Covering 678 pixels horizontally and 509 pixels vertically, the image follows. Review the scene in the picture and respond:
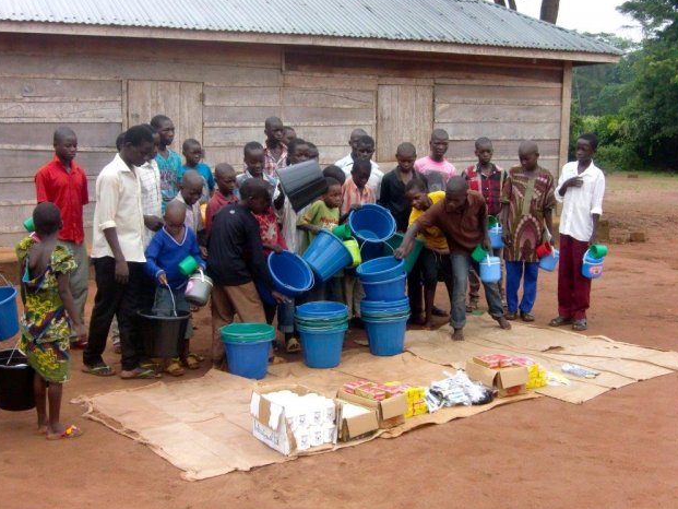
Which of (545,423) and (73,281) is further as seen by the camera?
(73,281)

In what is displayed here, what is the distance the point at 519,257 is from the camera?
8.12 meters

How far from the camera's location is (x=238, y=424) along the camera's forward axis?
535cm

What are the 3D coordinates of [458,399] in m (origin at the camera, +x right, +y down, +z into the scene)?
(0.80, 0.97, 5.77)

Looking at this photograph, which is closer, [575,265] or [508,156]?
[575,265]

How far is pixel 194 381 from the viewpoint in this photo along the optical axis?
6.23 meters

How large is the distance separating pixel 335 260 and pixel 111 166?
1867 millimetres

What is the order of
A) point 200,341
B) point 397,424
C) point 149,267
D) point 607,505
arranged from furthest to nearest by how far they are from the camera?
point 200,341 > point 149,267 > point 397,424 > point 607,505

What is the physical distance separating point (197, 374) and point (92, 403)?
1.08 m

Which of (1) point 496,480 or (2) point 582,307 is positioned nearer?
(1) point 496,480

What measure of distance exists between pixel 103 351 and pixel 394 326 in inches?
91.2

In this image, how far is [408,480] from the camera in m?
4.54

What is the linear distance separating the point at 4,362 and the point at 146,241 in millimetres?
1711

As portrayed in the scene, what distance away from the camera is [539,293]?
10.1m

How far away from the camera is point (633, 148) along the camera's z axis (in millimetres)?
32149

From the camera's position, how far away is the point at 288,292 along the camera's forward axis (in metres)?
6.61

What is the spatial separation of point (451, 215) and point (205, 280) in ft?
7.41

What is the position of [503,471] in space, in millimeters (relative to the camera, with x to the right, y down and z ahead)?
(892, 1172, 4657)

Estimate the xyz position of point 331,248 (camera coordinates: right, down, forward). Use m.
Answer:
(-0.06, -0.05, 6.88)

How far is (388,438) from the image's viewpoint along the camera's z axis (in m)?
5.17

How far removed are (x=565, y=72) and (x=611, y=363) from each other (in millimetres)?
8028

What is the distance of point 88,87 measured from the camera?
32.9ft

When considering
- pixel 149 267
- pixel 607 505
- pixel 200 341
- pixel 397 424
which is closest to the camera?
pixel 607 505
